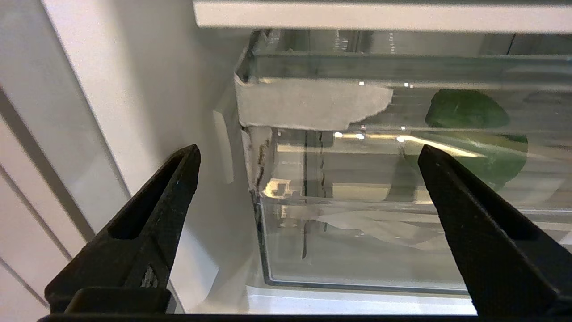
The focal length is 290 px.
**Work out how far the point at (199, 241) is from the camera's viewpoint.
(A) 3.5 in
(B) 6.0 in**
B

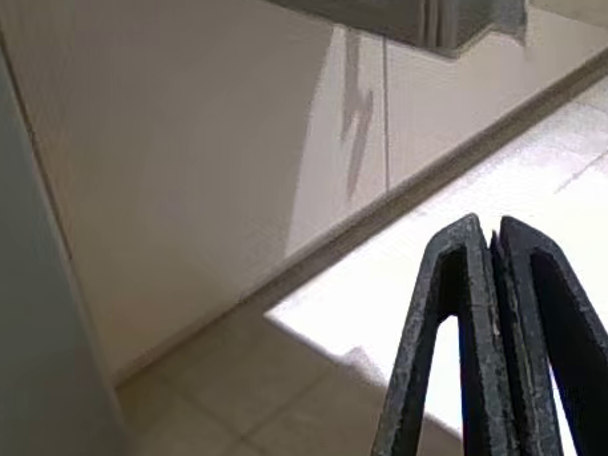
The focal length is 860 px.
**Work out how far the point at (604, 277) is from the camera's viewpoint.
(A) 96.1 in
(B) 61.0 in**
B

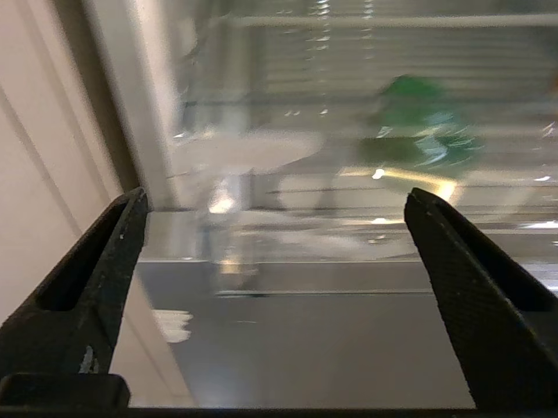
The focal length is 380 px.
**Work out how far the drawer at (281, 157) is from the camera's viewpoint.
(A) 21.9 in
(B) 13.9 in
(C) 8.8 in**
B

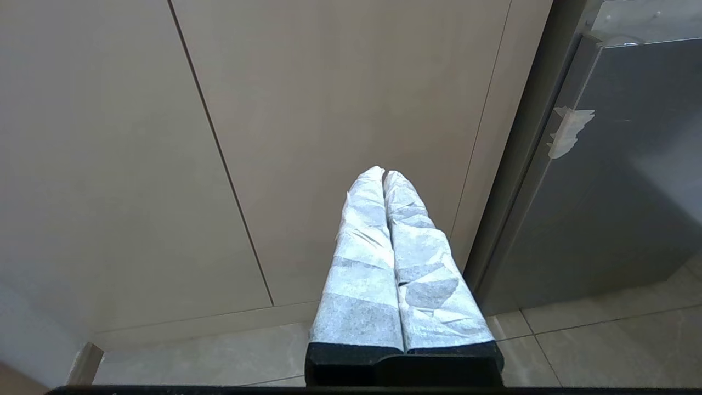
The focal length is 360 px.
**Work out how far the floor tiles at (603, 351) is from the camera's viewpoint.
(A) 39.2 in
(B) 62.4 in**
A

